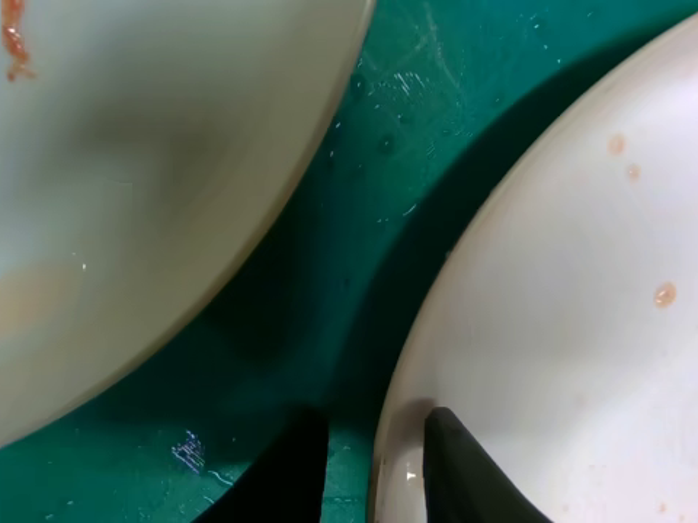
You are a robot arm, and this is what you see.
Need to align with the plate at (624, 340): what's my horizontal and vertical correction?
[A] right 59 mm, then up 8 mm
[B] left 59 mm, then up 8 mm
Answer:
[A] right 59 mm, then up 8 mm
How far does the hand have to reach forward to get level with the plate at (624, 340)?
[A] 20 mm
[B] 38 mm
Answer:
[A] 20 mm
